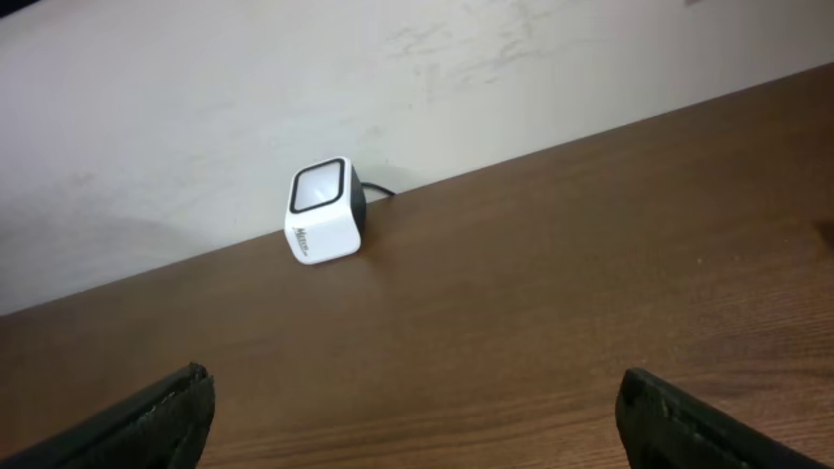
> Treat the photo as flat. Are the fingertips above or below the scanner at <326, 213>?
Below
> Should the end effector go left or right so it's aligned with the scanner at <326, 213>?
Left
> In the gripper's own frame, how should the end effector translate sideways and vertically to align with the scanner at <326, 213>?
Left: 10.6 cm, down: 11.6 cm
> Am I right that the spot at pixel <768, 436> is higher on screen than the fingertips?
No
